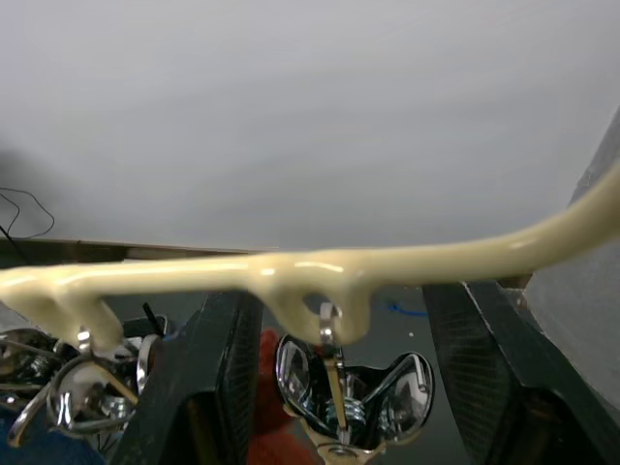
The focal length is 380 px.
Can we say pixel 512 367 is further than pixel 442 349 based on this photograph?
No

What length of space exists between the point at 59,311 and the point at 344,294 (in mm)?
52

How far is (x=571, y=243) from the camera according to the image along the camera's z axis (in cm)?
6.2

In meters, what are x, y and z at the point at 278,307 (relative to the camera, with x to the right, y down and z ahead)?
(-0.006, 0.014, 0.071)

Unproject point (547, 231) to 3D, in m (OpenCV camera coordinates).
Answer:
(0.040, 0.000, 0.063)

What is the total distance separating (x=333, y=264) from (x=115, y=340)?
4.8 centimetres

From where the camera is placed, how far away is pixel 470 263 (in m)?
0.063

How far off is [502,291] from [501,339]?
0.014m

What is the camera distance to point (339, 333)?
7.4 centimetres

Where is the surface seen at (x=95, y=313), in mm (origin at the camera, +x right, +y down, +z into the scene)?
(-40, 15, 70)

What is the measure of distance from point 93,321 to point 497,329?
74mm

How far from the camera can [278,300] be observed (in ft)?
0.226

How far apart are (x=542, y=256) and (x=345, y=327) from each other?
0.119 feet

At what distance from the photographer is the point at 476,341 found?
0.071 m

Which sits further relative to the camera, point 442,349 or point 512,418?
point 442,349

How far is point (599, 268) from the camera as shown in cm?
74.6

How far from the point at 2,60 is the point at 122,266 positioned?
1.035 m

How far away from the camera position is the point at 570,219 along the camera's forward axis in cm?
6.3

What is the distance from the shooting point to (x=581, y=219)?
2.42 inches

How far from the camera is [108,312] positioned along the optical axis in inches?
2.87
